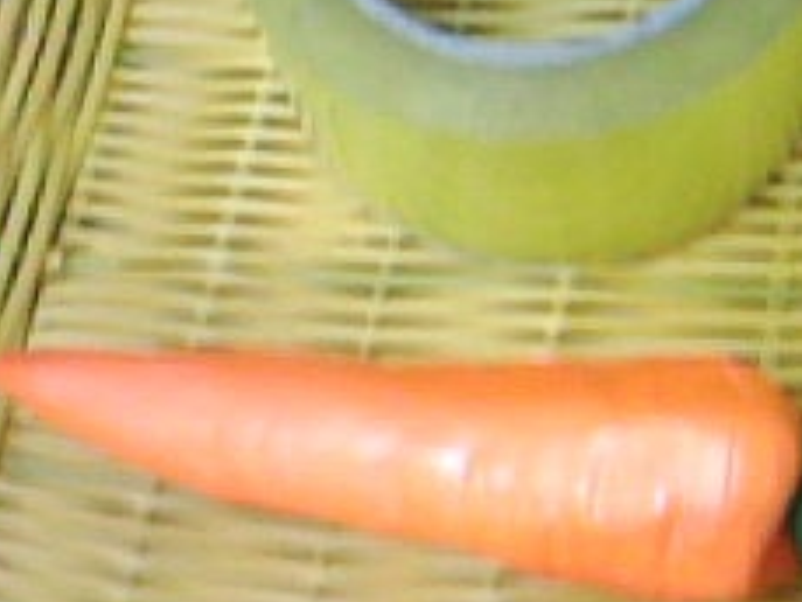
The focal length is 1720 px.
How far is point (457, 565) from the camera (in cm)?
29.2
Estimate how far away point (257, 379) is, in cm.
27.5
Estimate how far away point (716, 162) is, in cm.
29.9
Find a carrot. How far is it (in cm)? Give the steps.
Pixel: (639, 477)
Edge pixels: (143, 470), (798, 481)
Apparent size = √((798 - 143)² + (481 - 470)²) = 655 px
Physical size ≈ 10.8 cm
Depth = focal length × physical size / apparent size = 1720 × 10.8 / 655 = 28.4 cm
